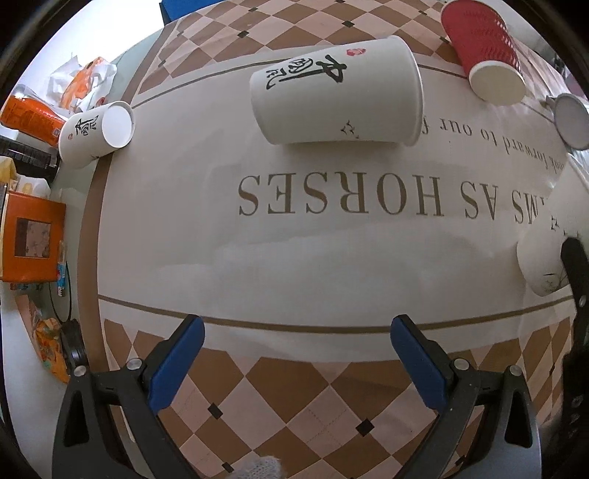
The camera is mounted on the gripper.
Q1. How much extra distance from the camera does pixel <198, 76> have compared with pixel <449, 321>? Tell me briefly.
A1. The range offset of pixel <198, 76> beyond pixel <449, 321> is 4.7 cm.

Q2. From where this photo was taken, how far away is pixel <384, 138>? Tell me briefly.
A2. Pixel <384, 138> has a depth from the camera of 11.1 cm.

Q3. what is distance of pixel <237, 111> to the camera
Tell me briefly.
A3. Pixel <237, 111> lies at roughly 16.0 cm from the camera.

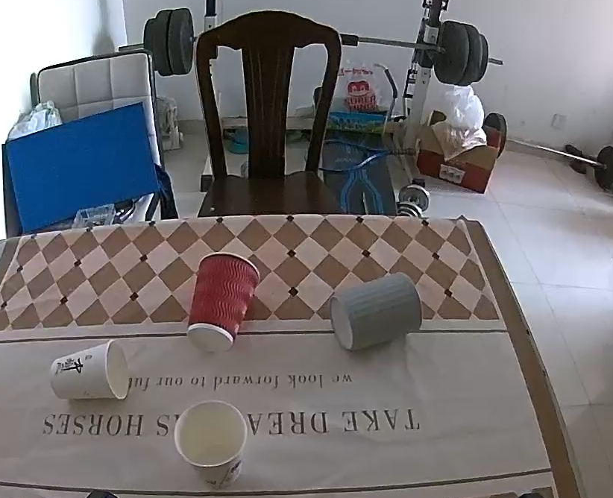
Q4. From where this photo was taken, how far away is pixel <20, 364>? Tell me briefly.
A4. Pixel <20, 364> has a depth from the camera of 57.4 cm.

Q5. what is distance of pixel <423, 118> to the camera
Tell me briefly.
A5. Pixel <423, 118> lies at roughly 237.7 cm from the camera.

